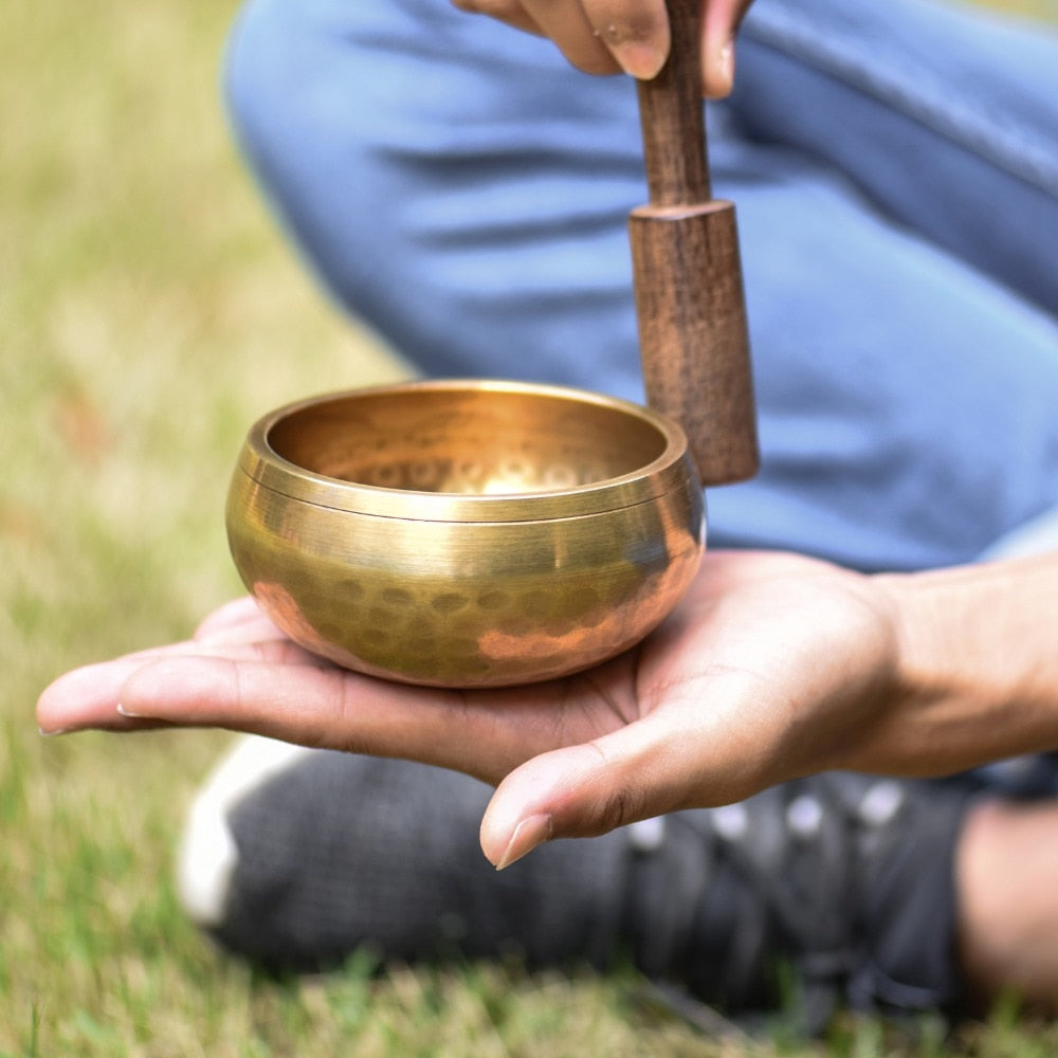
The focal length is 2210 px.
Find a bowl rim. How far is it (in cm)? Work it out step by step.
Pixel: (464, 503)
Edge pixels: (239, 464), (693, 471)
Apparent size = √((693 - 239)² + (471 - 464)²) = 454 px
Physical size ≈ 9.6 cm
Depth = focal length × physical size / apparent size = 2210 × 9.6 / 454 = 46.7 cm
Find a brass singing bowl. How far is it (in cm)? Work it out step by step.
Pixel: (464, 529)
Edge pixels: (227, 525), (701, 529)
Apparent size = √((701 - 227)² + (529 - 525)²) = 474 px
Physical size ≈ 10.1 cm
Depth = focal length × physical size / apparent size = 2210 × 10.1 / 474 = 47.1 cm
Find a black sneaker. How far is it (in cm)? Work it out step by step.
Pixel: (586, 897)
Edge pixels: (186, 853), (954, 910)
Apparent size = √((954 - 186)² + (910 - 853)²) = 770 px
Physical size ≈ 21.5 cm
Depth = focal length × physical size / apparent size = 2210 × 21.5 / 770 = 61.7 cm
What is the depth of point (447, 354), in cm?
72.1
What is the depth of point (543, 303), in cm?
69.1
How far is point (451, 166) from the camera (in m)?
0.689
